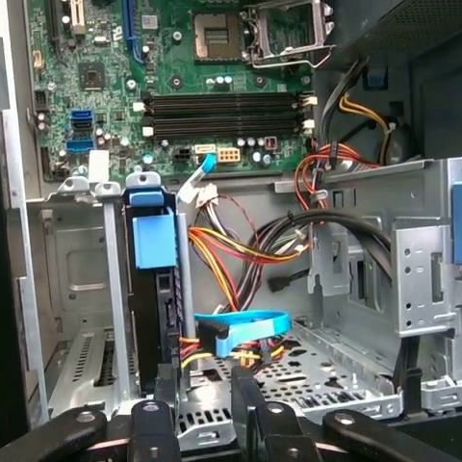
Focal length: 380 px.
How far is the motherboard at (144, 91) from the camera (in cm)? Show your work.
Actual size ≈ 23.6 cm
Endpoints: (34, 91), (310, 91)
Apparent size = 310 - 34 = 276 px
Depth = focal length · actual size / apparent size = 380 · 23.6 / 276 = 32.5 cm
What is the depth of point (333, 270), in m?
0.315
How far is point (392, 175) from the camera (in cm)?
25.5
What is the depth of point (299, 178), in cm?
35.0
